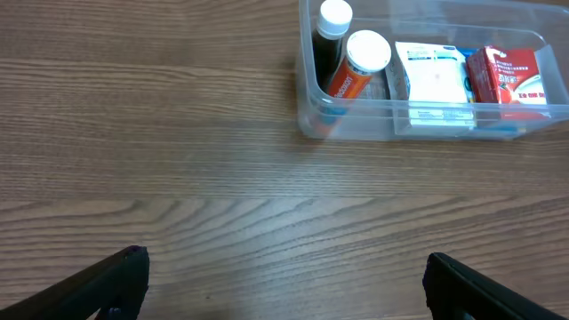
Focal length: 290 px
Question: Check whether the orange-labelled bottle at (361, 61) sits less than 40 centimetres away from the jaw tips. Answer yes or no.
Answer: yes

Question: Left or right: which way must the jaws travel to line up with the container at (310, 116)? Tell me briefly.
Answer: Right, as far as I can tell.

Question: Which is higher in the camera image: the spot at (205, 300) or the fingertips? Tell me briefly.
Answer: In the camera image, the fingertips appear higher than the spot at (205, 300).

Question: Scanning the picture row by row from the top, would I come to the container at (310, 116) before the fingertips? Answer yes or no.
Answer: Yes.

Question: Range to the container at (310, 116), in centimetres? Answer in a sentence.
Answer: The depth is 28.0 centimetres.

